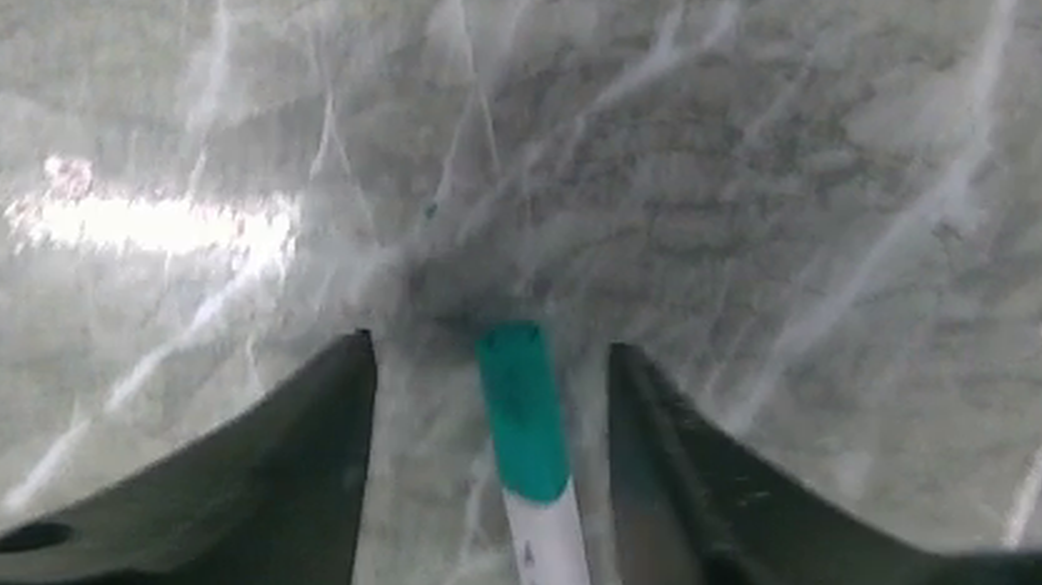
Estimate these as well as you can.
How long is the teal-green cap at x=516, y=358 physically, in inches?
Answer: 1.3 inches
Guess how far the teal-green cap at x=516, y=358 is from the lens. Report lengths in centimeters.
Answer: 16.6 centimeters
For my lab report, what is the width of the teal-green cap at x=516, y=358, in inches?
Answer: 0.5 inches
